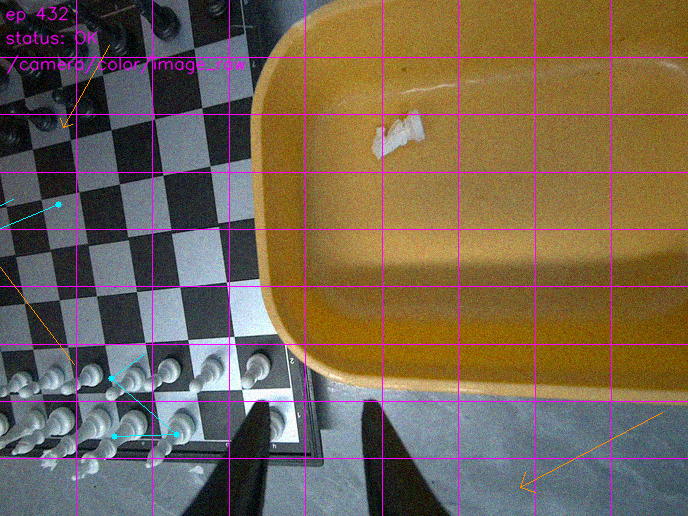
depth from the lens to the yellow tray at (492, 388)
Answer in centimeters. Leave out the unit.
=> 13.3
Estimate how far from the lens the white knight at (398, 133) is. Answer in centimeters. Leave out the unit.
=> 17.6
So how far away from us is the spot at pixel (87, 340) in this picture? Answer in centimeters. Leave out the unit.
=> 20.5
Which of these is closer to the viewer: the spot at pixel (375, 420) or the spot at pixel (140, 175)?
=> spot at pixel (375, 420)
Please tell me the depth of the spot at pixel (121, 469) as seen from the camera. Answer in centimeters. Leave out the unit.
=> 23.9
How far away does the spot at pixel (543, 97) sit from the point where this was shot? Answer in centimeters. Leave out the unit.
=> 17.7
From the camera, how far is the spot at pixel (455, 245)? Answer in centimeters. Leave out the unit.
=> 19.0
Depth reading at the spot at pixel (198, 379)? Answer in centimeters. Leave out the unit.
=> 17.8
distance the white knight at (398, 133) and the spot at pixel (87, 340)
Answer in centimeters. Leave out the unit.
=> 26.5
